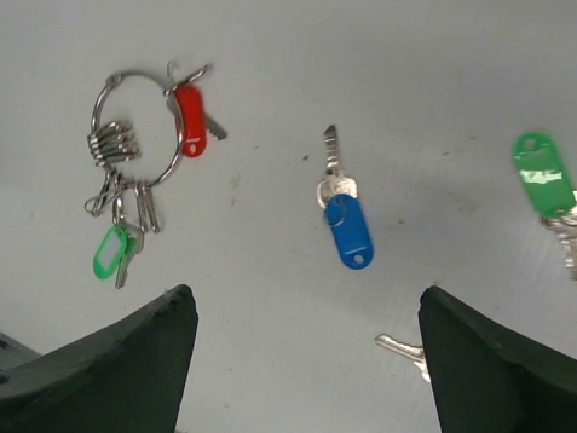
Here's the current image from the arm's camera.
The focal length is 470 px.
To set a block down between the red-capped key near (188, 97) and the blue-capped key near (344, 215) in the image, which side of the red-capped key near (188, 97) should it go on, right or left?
right

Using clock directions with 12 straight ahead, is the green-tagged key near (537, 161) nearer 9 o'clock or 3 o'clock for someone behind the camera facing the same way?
3 o'clock

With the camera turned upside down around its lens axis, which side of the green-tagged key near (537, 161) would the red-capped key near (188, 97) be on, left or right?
right

